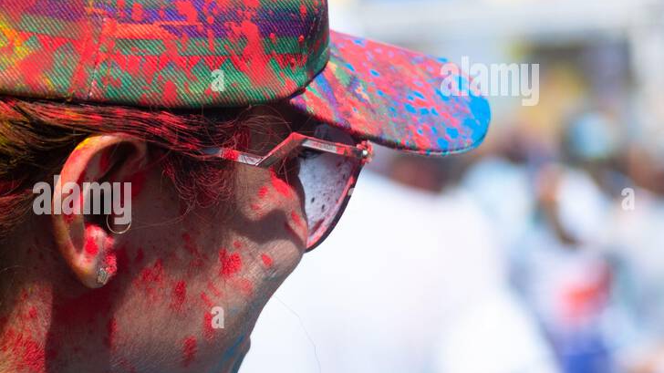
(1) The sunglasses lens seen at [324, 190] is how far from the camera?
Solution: 74.6 centimeters or so.
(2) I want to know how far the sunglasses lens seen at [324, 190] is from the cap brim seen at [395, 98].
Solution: That's roughly 5.5 centimeters.
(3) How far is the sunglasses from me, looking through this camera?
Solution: 73.8 centimeters or so.
